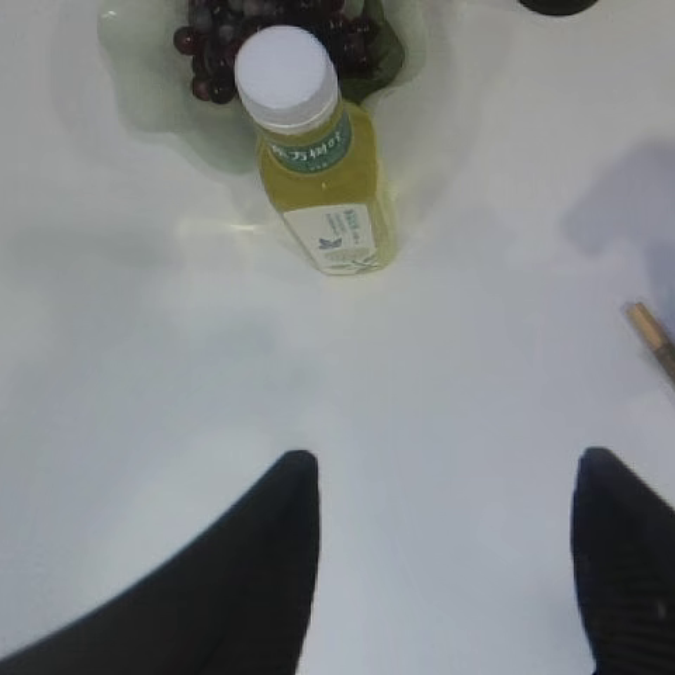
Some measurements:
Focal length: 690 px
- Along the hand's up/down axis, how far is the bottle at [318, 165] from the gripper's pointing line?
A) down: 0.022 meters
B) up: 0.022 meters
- B
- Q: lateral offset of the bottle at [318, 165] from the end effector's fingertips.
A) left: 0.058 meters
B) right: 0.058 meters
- A
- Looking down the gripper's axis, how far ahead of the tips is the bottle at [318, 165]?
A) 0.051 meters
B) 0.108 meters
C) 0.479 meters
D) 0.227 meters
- D
